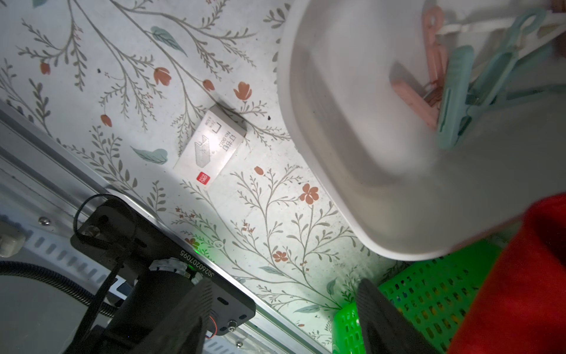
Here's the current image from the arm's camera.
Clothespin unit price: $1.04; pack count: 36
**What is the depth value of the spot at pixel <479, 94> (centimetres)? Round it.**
Roughly 13 centimeters

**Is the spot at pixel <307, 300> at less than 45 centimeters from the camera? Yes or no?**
Yes

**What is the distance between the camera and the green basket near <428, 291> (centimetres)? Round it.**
Roughly 18 centimeters

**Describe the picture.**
A small white box lies on a floral-patterned surface beside a white tub of pink, teal and white clothespins, with a green perforated basket, something red and parts of a robot gripper also in view.

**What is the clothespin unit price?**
The clothespin unit price is $1.04.

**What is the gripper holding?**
The gripper does not appear to be holding anything.

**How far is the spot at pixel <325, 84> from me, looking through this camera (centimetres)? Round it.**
Roughly 14 centimeters

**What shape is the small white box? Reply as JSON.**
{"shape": "rectangular"}

